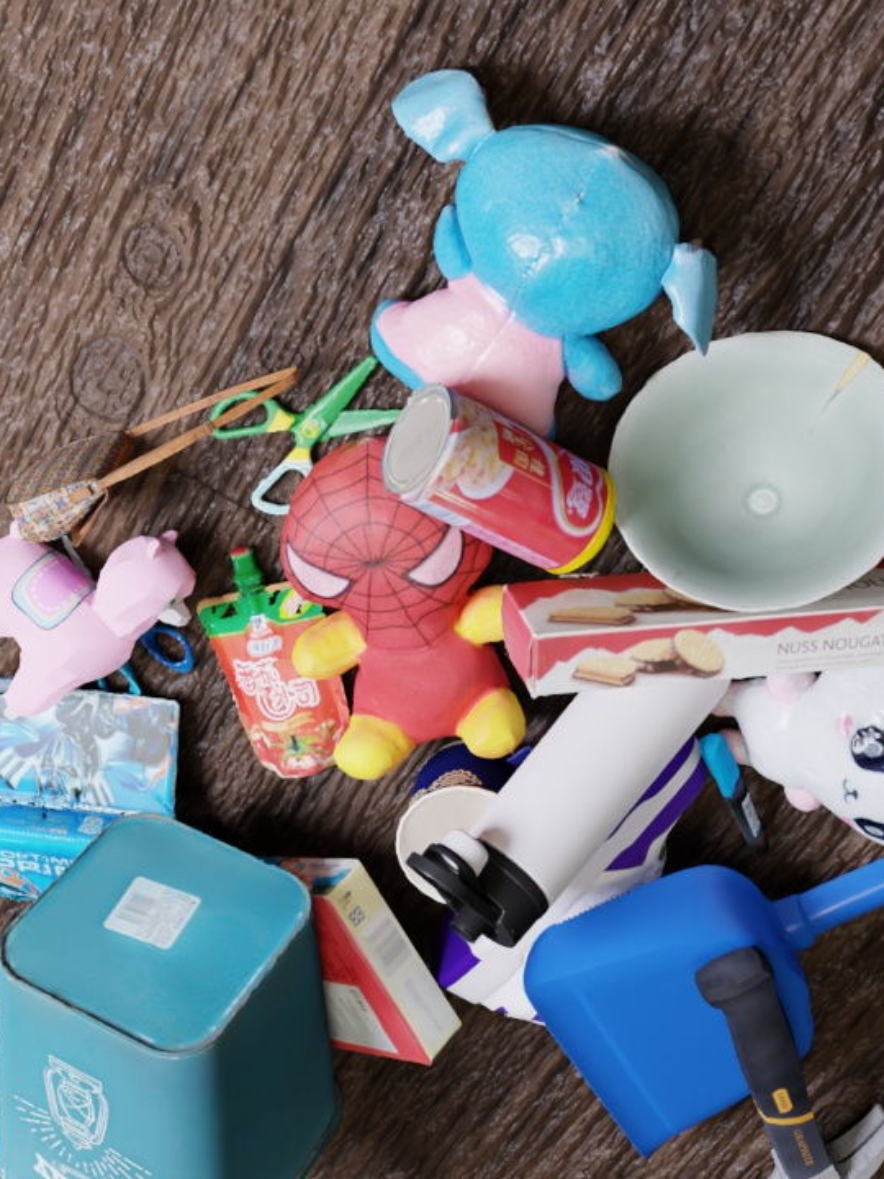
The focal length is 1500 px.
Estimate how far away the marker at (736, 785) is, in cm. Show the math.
Edge pixels: (706, 734), (763, 850)
Actual size across the view ≈ 8.2 cm
Size in the image = √((763 - 706)² + (850 - 734)²) = 129 px
Depth = focal length × actual size / size in the image = 1500 × 8.2 / 129 = 95.3 cm
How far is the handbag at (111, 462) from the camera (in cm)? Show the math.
Edge pixels: (34, 542), (293, 367)
Actual size across the view ≈ 18.8 cm
Size in the image = √((293 - 34)² + (542 - 367)²) = 313 px
Depth = focal length × actual size / size in the image = 1500 × 18.8 / 313 = 90.1 cm
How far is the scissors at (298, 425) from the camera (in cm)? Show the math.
Edge pixels: (251, 493), (398, 414)
Actual size across the view ≈ 10.3 cm
Size in the image = √((398 - 251)² + (493 - 414)²) = 167 px
Depth = focal length × actual size / size in the image = 1500 × 10.3 / 167 = 92.5 cm
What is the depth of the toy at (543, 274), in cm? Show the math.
Edge pixels: (396, 95), (705, 346)
Actual size across the view ≈ 22.2 cm
Size in the image = √((705 - 396)² + (346 - 95)²) = 398 px
Depth = focal length × actual size / size in the image = 1500 × 22.2 / 398 = 83.7 cm
